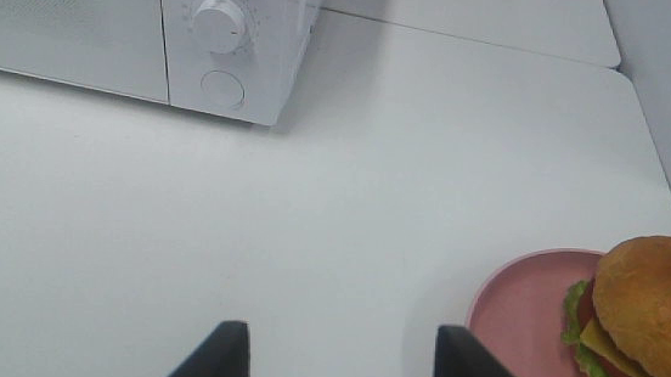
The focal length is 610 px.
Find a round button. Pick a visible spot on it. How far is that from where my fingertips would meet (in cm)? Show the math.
Where the fingertips would meet: pixel (347, 366), depth ≈ 12.0 cm
Round button: pixel (223, 89), depth ≈ 49.9 cm
Forward = object depth − fingertip depth = 49.9 − 12.0 = 37.9 cm
Right of the fingertips ≈ -10.1 cm
Down from the fingertips ≈ -12.9 cm
Distance = √(forward² + right² + down²) = √(37.9² + (-10.1)² + (-12.9)²) = 41.3 cm
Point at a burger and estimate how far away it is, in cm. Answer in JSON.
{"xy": [650, 324], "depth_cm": 36.4}
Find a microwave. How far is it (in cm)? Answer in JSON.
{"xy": [193, 23], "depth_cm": 43.8}
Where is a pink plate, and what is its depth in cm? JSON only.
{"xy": [514, 318], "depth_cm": 42.6}
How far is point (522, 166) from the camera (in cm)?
53.4
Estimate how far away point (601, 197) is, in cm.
51.6
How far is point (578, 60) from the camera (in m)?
0.657
